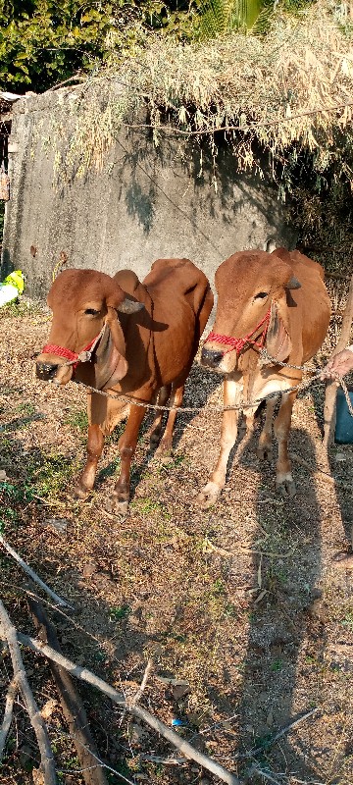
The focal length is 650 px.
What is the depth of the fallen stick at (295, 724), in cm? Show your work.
Edge pixels: (271, 740), (318, 707)
Actual size ≈ 26.6 cm
Apparent size = √((318 - 271)² + (740 - 707)²) = 57 px
Distance = focal length · actual size / apparent size = 650 · 26.6 / 57 = 303.3 cm
